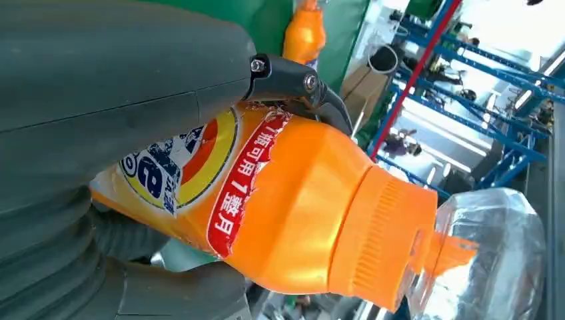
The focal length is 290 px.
depth of the spot at (222, 13)
15.3 inches.
What's the distance from my viewpoint to the spot at (348, 98)?
38.8 inches.
Is the spot at (352, 107) set back farther from the camera than the spot at (291, 53)? Reply YES or NO.
YES.
